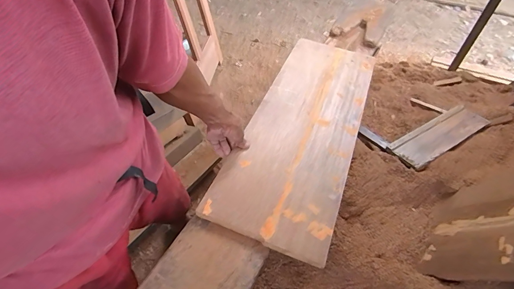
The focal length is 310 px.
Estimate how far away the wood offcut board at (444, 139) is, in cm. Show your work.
Opposite edges: (401, 159), (473, 112)
Real size ~ 29.1 cm
Size in pixels = sqrt((473 - 401)**2 + (159 - 112)**2) = 86 px
Depth = focal length * real size / size in pixels = 310 * 29.1 / 86 = 104.9 cm
